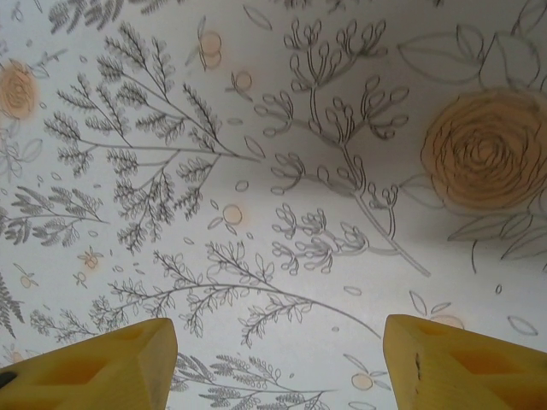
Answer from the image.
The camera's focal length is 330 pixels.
Q: what depth is the surface at <102, 63> at
I need it in cm. Reply in plain English.
A: 15.2 cm or so.
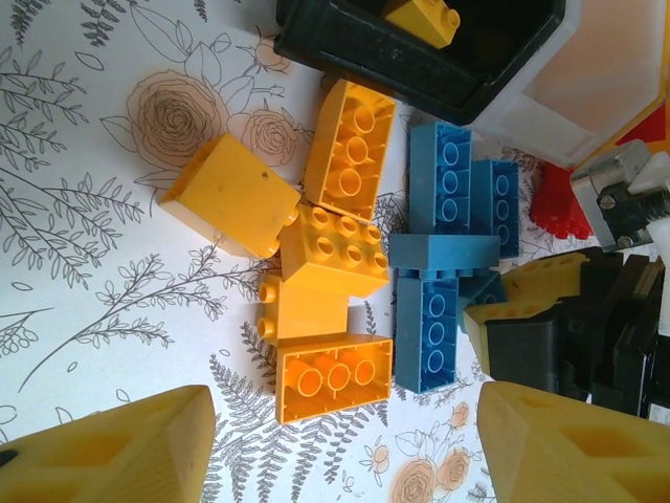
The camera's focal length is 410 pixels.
Q: what depth is the surface at <448, 31> at
I need it in cm. Reply in plain English.
A: 21.2 cm or so.
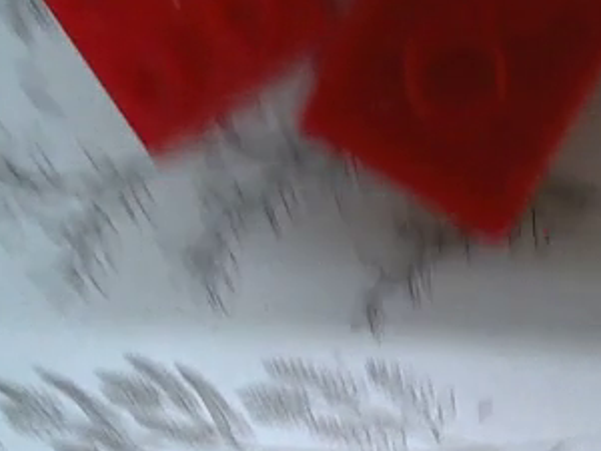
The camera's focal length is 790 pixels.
Q: what depth is the surface at <551, 433> at
I need it in cm. Reply in plain English.
A: 12.8 cm or so.
